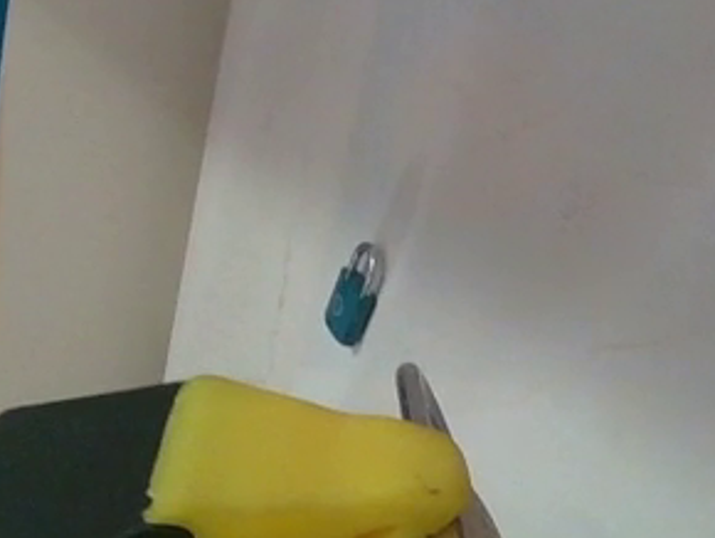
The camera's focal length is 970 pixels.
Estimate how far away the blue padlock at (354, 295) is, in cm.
40.2
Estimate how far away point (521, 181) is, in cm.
31.4
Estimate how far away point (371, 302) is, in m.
0.398
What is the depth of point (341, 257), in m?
0.435
